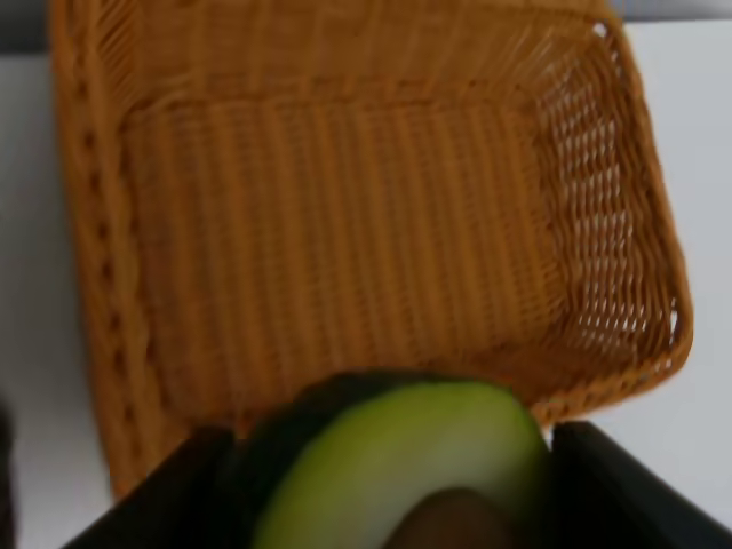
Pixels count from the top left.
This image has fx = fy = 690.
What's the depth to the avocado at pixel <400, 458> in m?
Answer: 0.095 m
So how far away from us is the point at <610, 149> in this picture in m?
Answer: 0.379 m
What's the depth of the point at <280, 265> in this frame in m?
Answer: 0.312 m
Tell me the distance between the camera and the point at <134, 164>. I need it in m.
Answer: 0.286 m
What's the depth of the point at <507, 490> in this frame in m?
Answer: 0.103 m
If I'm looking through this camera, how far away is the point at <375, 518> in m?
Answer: 0.091 m
